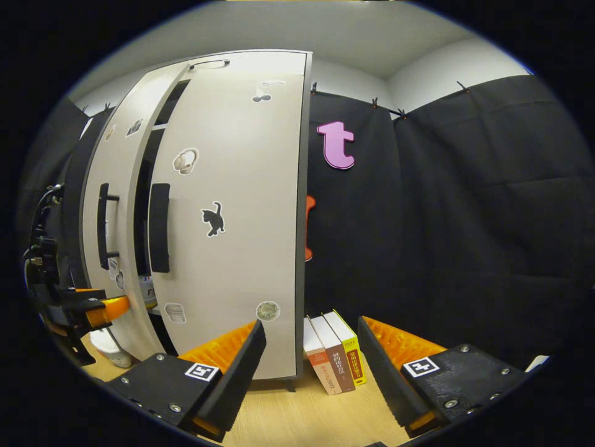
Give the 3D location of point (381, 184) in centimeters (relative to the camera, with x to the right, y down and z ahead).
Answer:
(40.1, -21.7, 86.6)

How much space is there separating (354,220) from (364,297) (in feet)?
1.289

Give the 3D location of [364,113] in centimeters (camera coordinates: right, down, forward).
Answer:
(38.7, -75.3, 95.7)

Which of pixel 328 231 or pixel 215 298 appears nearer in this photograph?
pixel 215 298

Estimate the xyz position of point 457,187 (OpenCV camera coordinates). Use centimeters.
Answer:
(68.5, -18.3, 63.0)

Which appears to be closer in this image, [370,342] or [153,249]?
[370,342]

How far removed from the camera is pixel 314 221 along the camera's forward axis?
0.779 metres

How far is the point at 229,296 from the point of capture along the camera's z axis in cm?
29.3

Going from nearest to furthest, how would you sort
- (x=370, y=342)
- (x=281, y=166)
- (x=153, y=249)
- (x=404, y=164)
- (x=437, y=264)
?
(x=370, y=342) → (x=153, y=249) → (x=281, y=166) → (x=437, y=264) → (x=404, y=164)

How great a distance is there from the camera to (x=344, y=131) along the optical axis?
2.842 ft

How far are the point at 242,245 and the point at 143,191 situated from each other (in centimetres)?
56.8

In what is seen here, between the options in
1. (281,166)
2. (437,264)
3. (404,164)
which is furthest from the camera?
(404,164)

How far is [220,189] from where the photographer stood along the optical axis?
287 millimetres

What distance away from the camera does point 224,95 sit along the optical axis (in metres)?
0.286

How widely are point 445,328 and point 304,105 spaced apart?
3.309 feet

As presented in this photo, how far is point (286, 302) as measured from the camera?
0.327m

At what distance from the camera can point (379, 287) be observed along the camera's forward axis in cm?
80.3

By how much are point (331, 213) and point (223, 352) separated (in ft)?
2.448

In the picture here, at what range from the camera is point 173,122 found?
0.255m

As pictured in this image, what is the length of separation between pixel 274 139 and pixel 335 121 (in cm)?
73.9

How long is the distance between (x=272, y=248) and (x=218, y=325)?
18.9cm

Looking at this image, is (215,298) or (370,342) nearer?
(370,342)

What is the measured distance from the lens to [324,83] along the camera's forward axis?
108.5 centimetres
